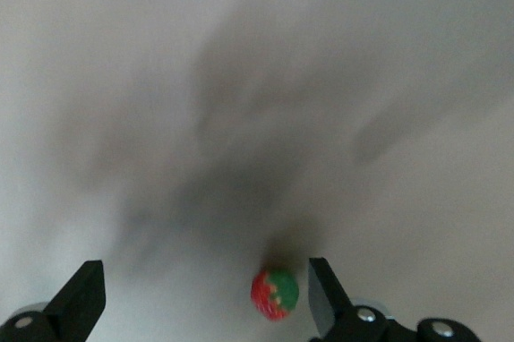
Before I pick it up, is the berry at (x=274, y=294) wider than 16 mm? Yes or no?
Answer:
Yes
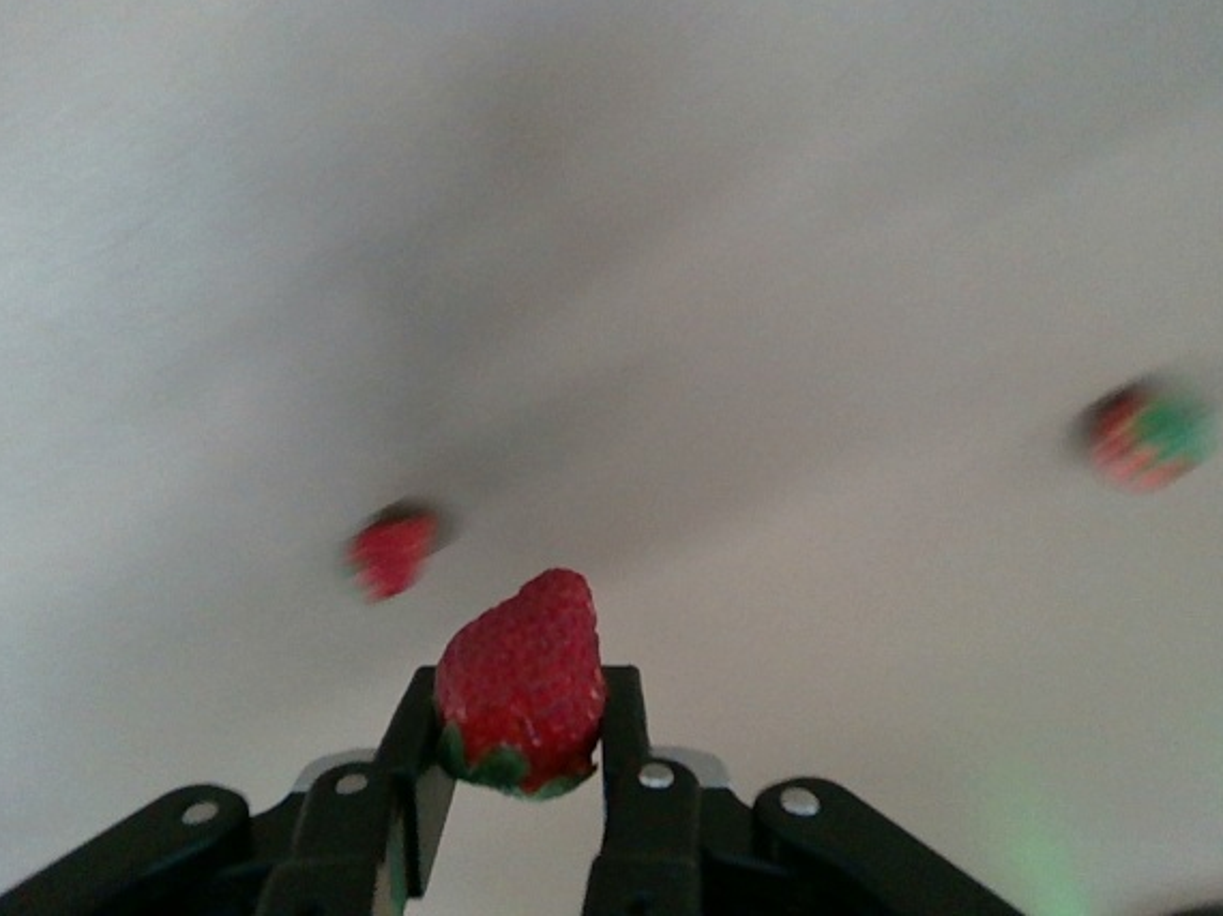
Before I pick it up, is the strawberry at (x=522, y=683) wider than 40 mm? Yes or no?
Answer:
No
